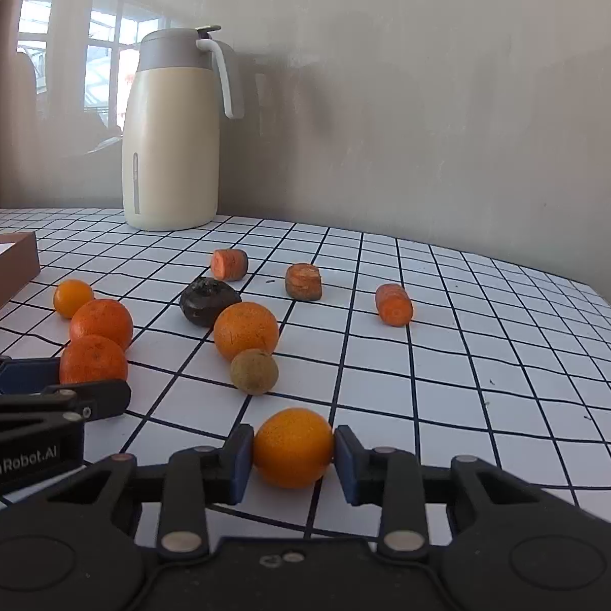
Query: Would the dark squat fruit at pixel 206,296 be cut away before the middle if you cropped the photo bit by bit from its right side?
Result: No.
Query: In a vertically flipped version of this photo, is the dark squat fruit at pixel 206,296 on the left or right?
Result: Left.
